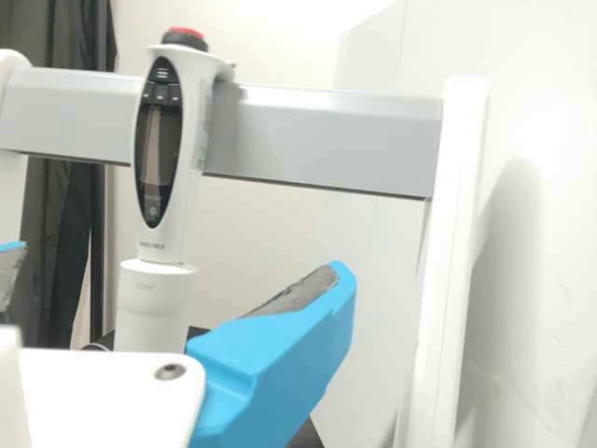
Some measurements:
Prompt: I'd like the distance from the camera to the point at (184, 212). A rough figure will do.
Response: The depth is 8 inches.

Prompt: Are the camera and the point at (10, 95) separated by more than 7.3 inches? Answer yes or no.
Response: yes

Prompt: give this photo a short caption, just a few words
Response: white handheld device by a grey rail

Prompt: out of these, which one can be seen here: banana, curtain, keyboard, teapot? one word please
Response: curtain

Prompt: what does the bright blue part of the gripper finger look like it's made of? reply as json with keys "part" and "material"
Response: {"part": "blue gripper finger", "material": "plastic"}

Prompt: What distance separates the long grey bar @ (323, 140) from the camera? A rough figure will do.
Response: Roughly 8 inches.

